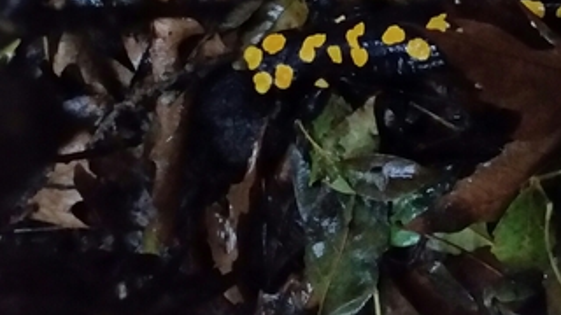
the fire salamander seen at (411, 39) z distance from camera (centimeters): 54.7
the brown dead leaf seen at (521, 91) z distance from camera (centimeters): 50.4
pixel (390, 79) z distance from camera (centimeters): 55.9
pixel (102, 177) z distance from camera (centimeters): 56.4
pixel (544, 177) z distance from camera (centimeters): 51.1
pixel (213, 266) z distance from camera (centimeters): 56.9
